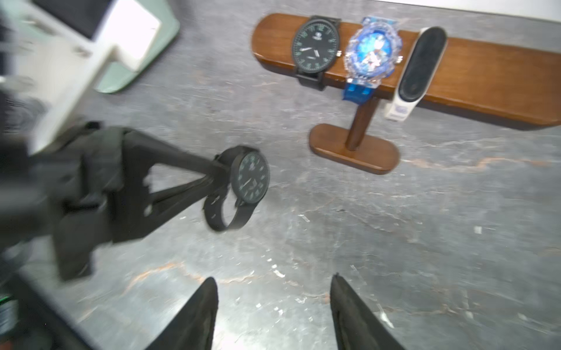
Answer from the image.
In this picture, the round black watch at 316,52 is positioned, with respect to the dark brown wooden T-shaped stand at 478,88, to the left.
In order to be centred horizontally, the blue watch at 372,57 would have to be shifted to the left.
